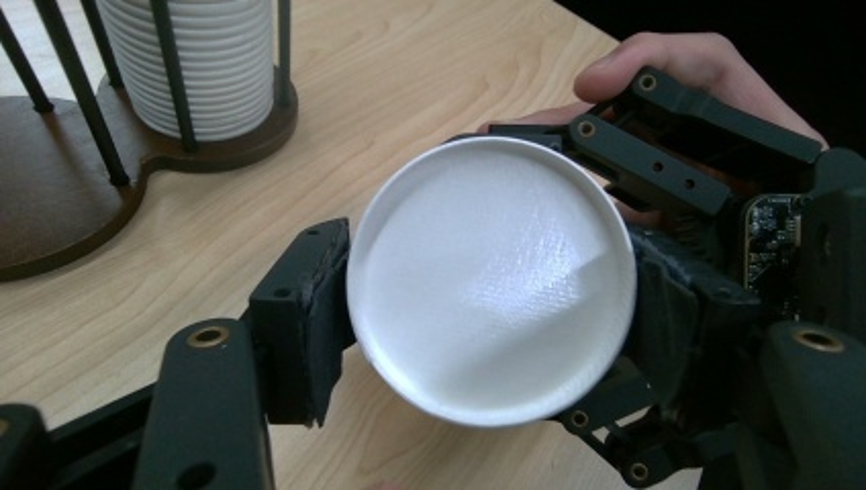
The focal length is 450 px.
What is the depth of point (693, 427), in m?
0.07
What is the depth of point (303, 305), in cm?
7.3
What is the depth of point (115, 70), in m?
0.24
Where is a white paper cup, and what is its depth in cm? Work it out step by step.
Location: (491, 274)
Edge pixels: (491, 137), (491, 425)
Size in pixels = 425 − 137 = 288 px
Actual size ≈ 5.4 cm
Distance = focal length × actual size / size in pixels = 450 × 5.4 / 288 = 8.4 cm
